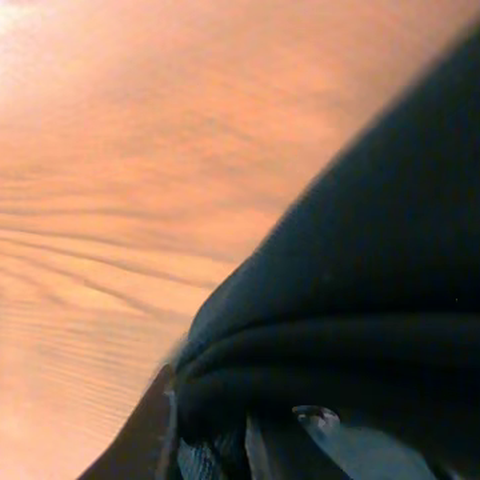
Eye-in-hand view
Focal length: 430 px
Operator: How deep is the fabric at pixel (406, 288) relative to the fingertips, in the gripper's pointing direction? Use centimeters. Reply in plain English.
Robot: Looks like 5.8 centimetres.
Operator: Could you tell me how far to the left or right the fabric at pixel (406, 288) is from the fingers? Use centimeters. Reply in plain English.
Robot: That's 6.9 centimetres to the right.
